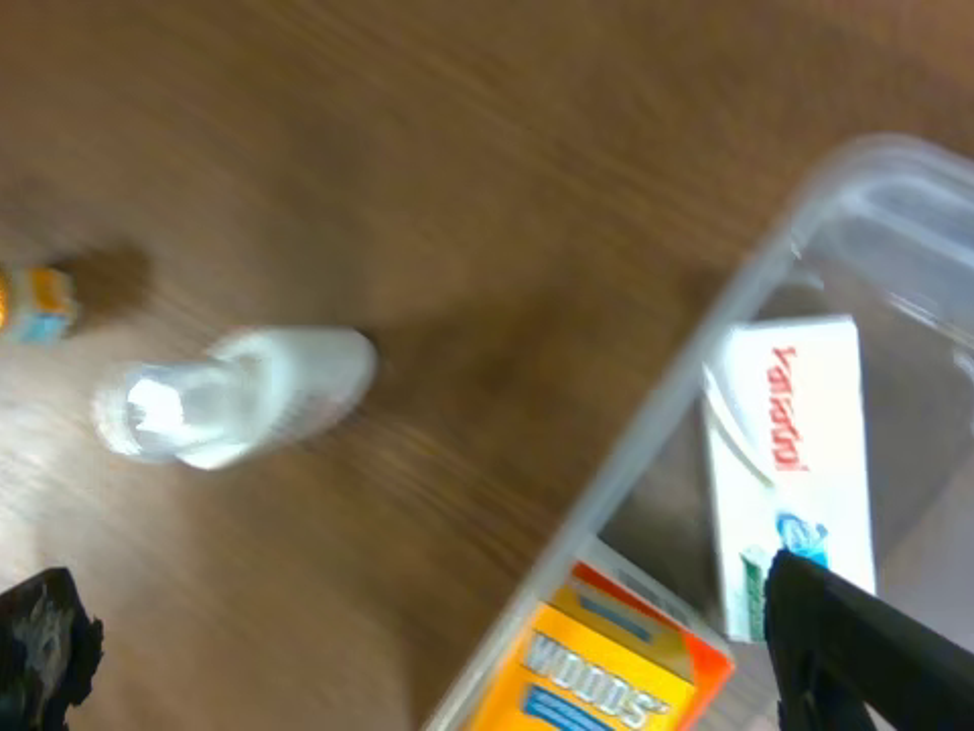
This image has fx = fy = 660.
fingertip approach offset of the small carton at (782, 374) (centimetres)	15.0
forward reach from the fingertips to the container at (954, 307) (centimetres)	17.0
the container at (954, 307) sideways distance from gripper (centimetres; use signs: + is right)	+21.6
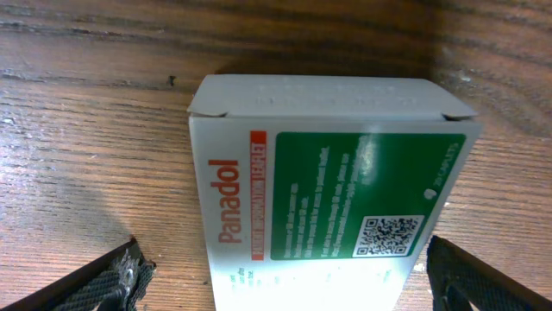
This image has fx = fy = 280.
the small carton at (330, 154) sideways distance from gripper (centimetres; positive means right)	+1.1
